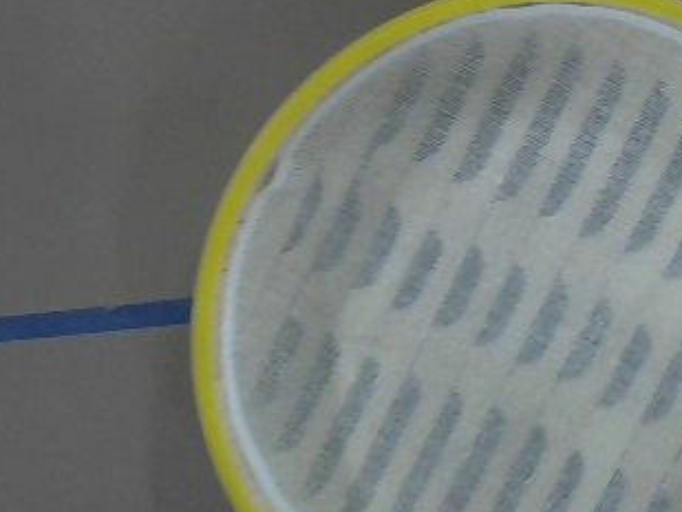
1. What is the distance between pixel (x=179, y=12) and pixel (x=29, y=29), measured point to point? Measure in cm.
Close to 5.8 centimetres.
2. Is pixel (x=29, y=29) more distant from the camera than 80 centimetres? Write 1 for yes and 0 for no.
0
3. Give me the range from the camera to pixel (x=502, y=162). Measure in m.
Close to 0.346 metres.
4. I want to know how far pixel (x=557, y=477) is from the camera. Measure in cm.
It's roughly 35.1 centimetres from the lens.
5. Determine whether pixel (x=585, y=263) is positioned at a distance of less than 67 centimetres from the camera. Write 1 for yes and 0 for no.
1
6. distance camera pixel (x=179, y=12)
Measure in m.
Its depth is about 0.382 metres.
